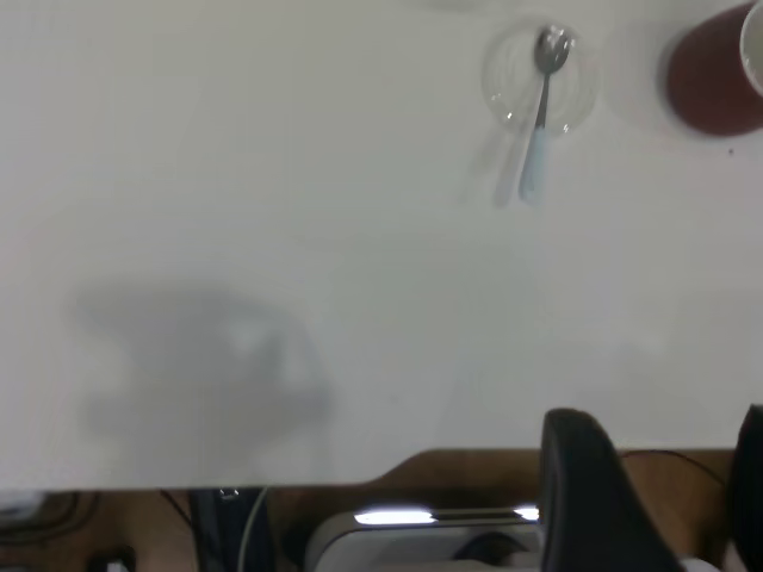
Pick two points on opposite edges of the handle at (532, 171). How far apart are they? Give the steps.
True size: about 5.9 cm
Opposite edges: (529, 204), (538, 127)
Apparent size = sqrt((538 - 529)^2 + (204 - 127)^2) = 78 px
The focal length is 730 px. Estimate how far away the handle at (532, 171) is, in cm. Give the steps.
Depth = focal length * true size / apparent size = 730 * 5.9 / 78 = 55.2 cm
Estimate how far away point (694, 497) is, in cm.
143.1
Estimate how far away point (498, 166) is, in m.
0.549
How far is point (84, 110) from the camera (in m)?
0.486
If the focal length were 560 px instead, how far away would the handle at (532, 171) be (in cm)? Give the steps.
Depth = focal length * true size / apparent size = 560 * 5.9 / 78 = 42.4 cm
